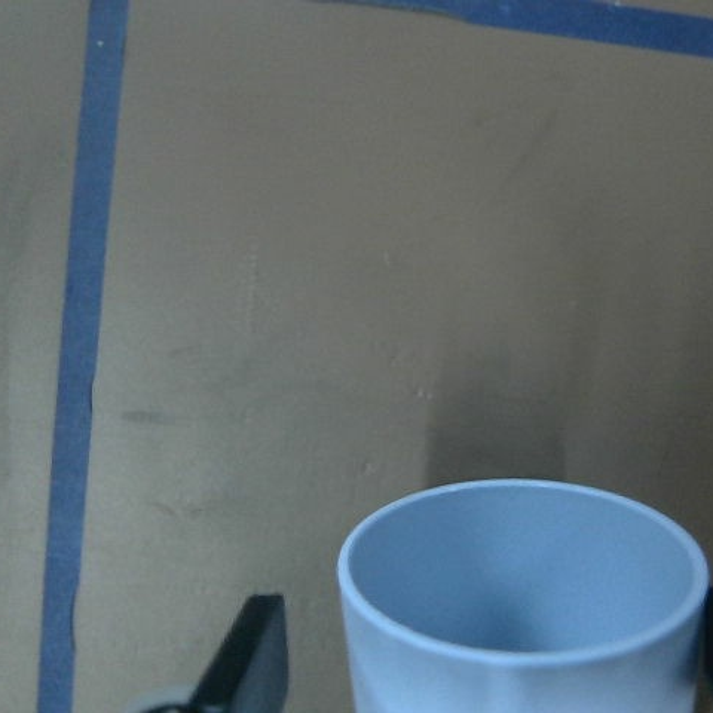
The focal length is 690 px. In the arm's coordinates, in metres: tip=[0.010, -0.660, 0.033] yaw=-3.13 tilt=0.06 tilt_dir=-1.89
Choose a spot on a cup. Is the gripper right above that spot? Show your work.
Cup: at (523, 594)
Spot straight below the gripper: (491, 606)
Error right in the picture ≈ 0.010 m
Error up in the picture ≈ -0.005 m
Picture right, in the arm's axes = (cos(yaw), sin(yaw)) = (cos(-3.13), sin(-3.13)) = (-1.000, -0.012)
Picture up, in the arm's axes = (-sin(yaw), cos(yaw)) = (0.012, -1.000)
Move = error right · picture right + error up · picture up = 0.010 · (-1.000, -0.012) + (-0.005) · (0.012, -1.000) = (-0.010, 0.005) m
Goal = tip + move = (0.010, -0.660) + (-0.010, 0.005) = (0.000, -0.655) m
Length of the move = √((-0.010)² + 0.005²) = 0.011 m
Lined up (within 0.02 m)? 0.011 < 0.02, so yes
